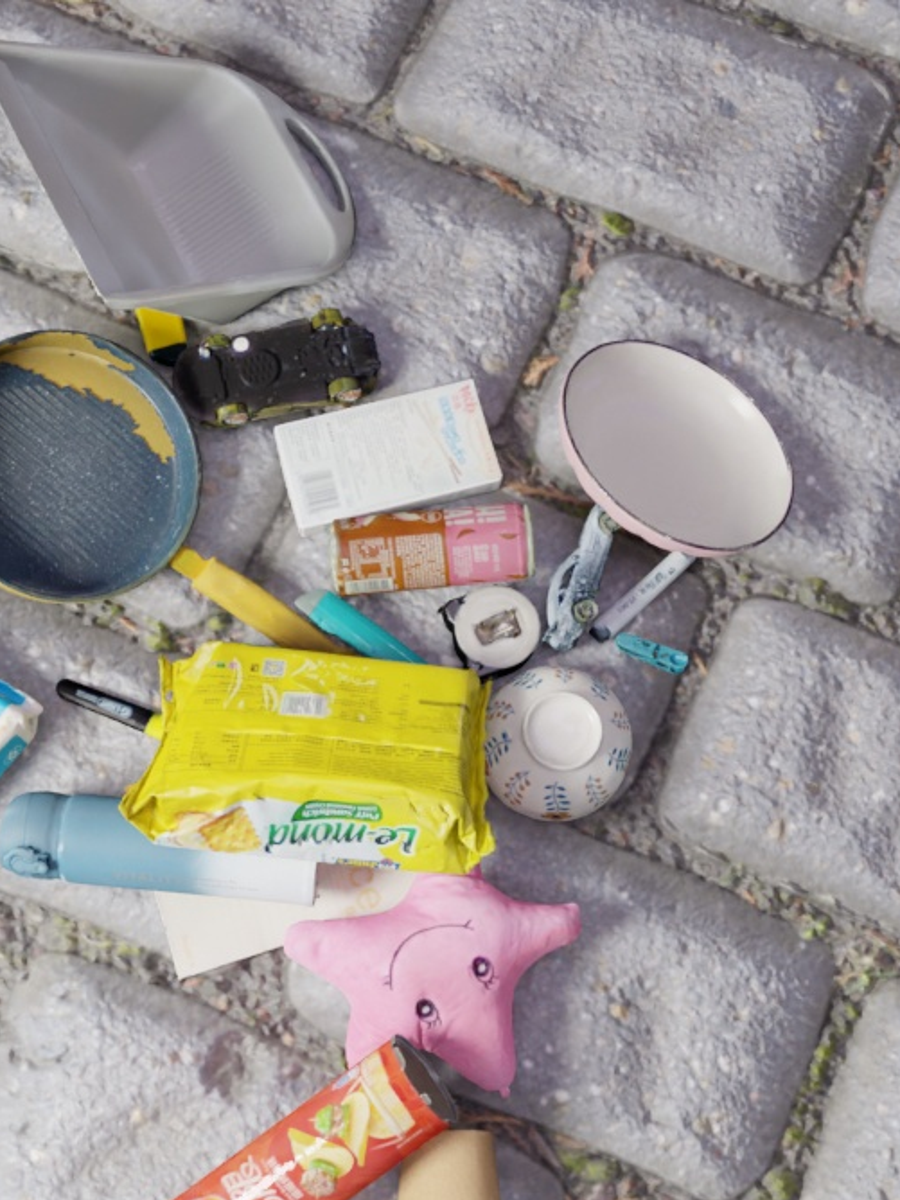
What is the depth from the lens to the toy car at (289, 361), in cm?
124.3
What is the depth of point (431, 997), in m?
1.090
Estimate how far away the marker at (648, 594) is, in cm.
122.7
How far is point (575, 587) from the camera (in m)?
1.189
